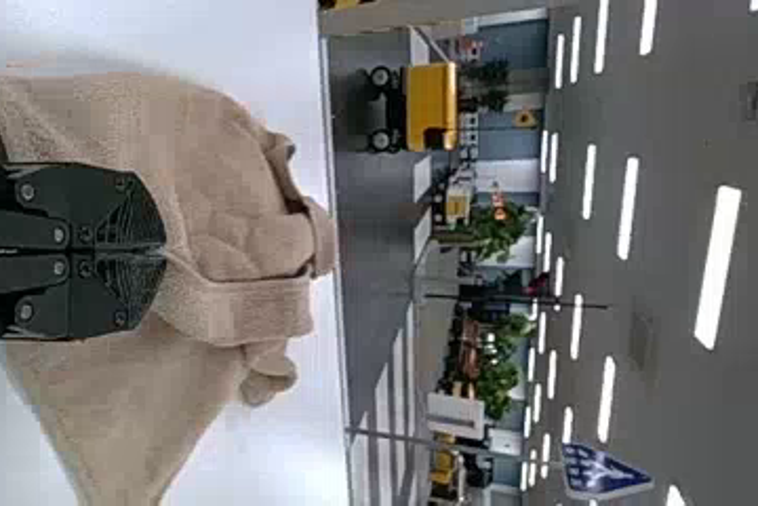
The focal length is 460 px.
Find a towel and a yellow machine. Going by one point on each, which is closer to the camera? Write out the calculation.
Towel: at (129, 391), depth ≈ 28.4 cm
Yellow machine: at (417, 89), depth ≈ 388.7 cm
Compare the depths: 28.4 < 388.7
Closer to the camera: towel
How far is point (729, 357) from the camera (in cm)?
328.1
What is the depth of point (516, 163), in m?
12.518
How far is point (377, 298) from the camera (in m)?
4.614
